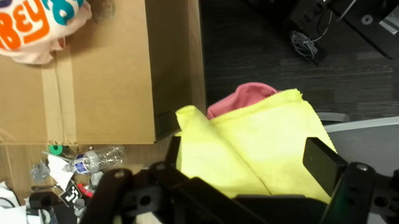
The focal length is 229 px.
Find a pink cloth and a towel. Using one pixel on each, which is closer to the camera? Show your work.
Pink cloth: at (246, 98), depth ≈ 26.6 cm
Towel: at (258, 137), depth ≈ 22.7 cm
Compare the depths: 22.7 < 26.6
Closer: towel
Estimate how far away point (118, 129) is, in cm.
39.8
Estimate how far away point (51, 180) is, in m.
0.791
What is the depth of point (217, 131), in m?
0.229
